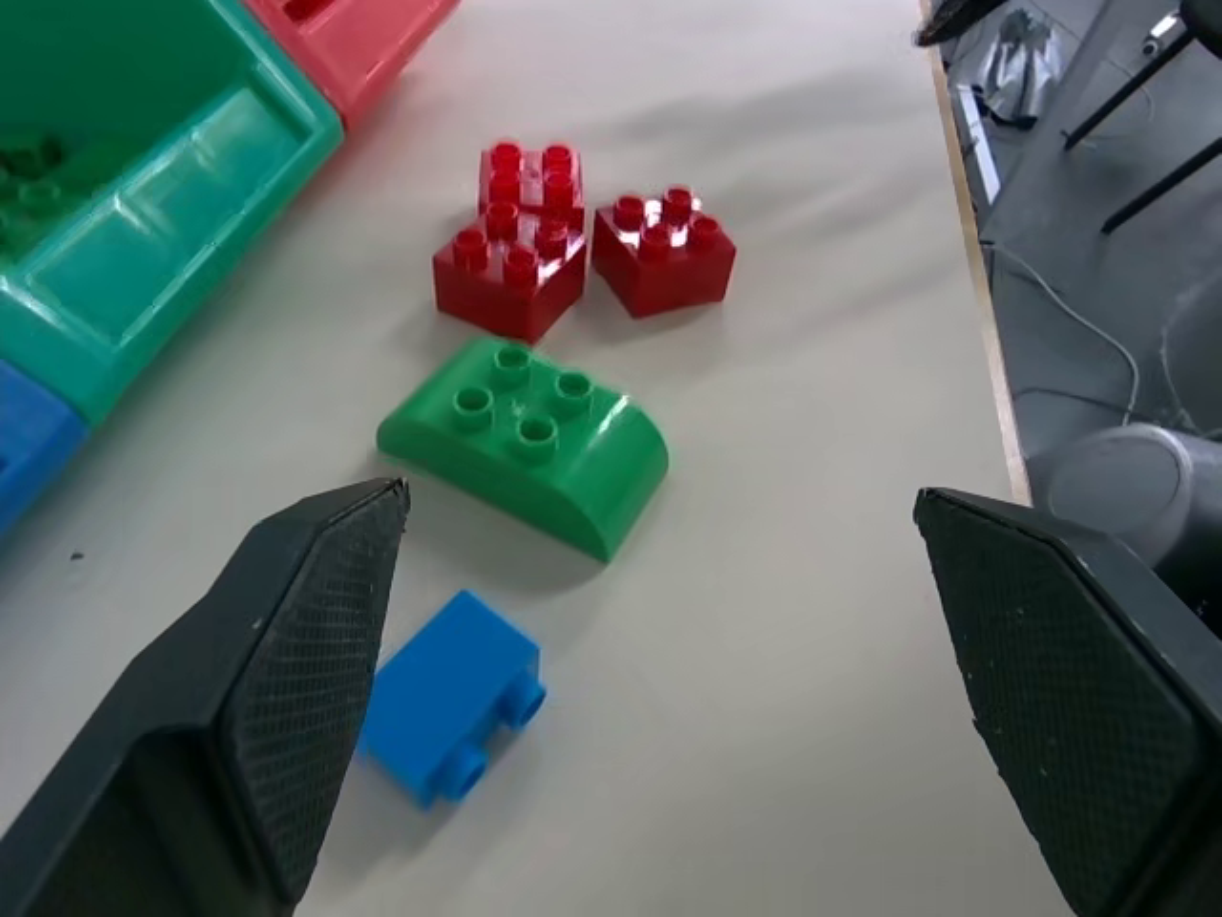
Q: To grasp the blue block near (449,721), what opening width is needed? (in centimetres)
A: 2.1cm
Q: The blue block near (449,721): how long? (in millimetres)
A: 31mm
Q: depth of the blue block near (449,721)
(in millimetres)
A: 125mm
